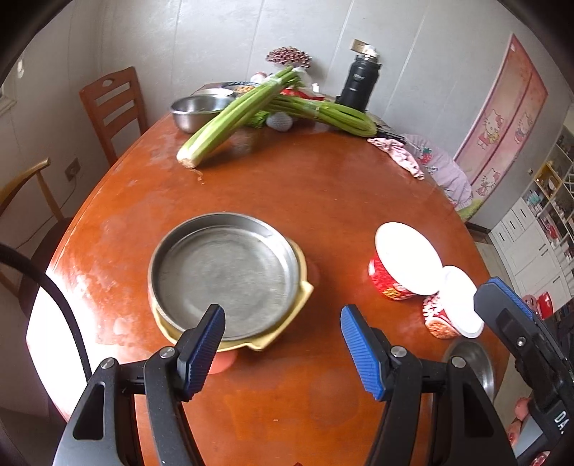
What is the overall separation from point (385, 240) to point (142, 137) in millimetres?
541

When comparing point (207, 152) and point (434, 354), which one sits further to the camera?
point (207, 152)

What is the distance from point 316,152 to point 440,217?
0.33 meters

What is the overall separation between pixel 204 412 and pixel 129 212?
27.5 centimetres

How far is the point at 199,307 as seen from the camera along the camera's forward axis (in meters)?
0.18

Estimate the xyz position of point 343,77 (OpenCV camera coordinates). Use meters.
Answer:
(0.298, -0.881, 0.835)

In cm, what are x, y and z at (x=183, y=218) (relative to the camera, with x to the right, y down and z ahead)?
(-13.5, -4.4, 27.2)

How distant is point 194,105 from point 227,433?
2.046ft

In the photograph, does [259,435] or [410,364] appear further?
[259,435]

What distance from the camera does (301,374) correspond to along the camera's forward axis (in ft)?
0.61

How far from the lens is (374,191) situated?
1.336ft

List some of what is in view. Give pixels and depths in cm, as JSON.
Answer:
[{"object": "smooth matt yellow plate", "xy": [260, 342], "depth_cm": 15.3}]

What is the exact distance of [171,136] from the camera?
402mm

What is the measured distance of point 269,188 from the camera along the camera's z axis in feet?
1.12

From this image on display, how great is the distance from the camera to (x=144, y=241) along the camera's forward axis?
0.24m

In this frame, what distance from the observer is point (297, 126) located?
530 mm

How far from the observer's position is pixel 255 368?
0.18 metres

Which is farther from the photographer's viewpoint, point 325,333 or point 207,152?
point 207,152
